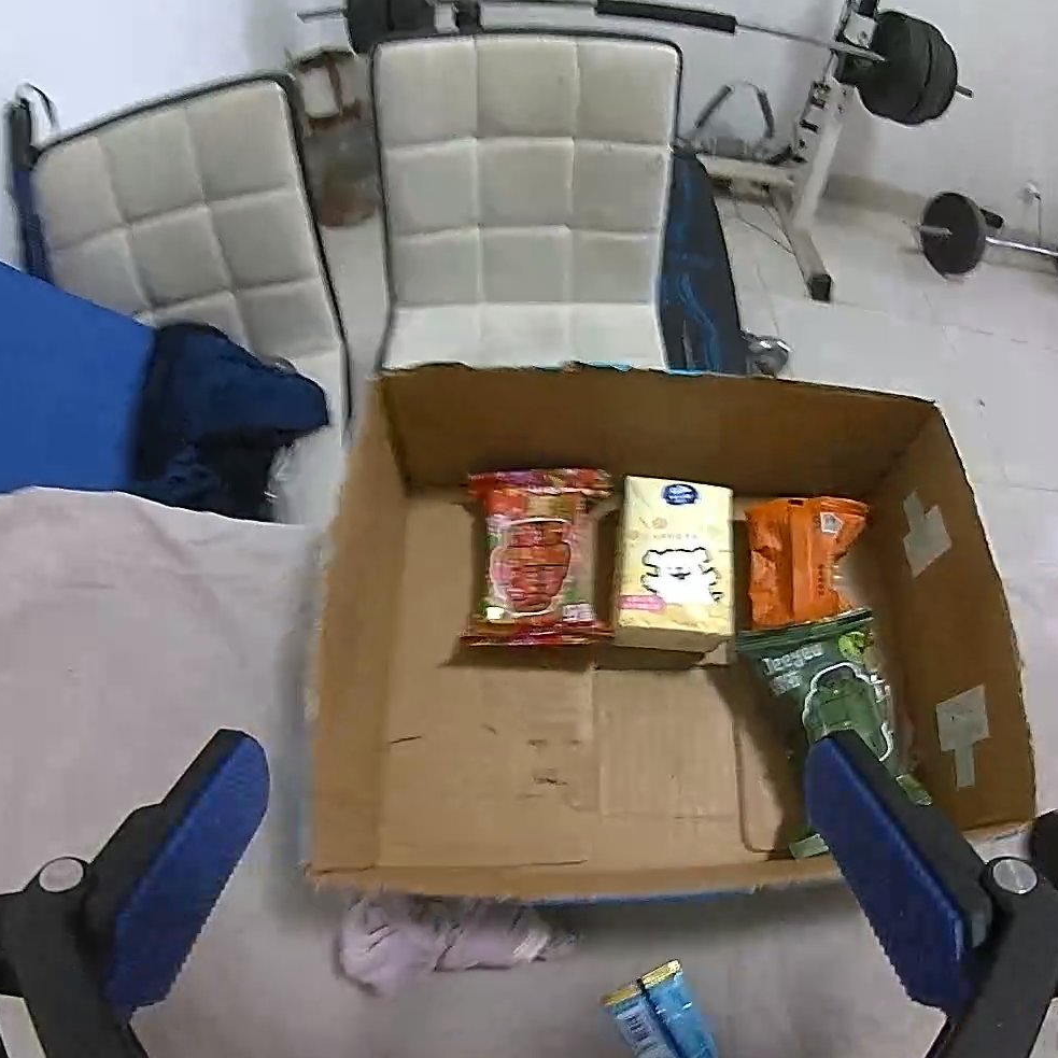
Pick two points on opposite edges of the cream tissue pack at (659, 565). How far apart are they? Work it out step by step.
Actual size ≈ 6.8 cm
Edge pixels: (615, 562), (735, 571)
Apparent size = √((735 − 615)² + (571 − 562)²) = 120 px
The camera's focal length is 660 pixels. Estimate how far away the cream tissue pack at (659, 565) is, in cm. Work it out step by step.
Distance = focal length × actual size ÷ apparent size = 660 × 6.8 ÷ 120 = 37.4 cm
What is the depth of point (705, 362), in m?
1.30
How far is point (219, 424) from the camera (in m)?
0.75
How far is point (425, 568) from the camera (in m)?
0.40
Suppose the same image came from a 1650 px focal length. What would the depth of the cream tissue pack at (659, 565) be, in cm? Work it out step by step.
Distance = focal length × actual size ÷ apparent size = 1650 × 6.8 ÷ 120 = 93.5 cm
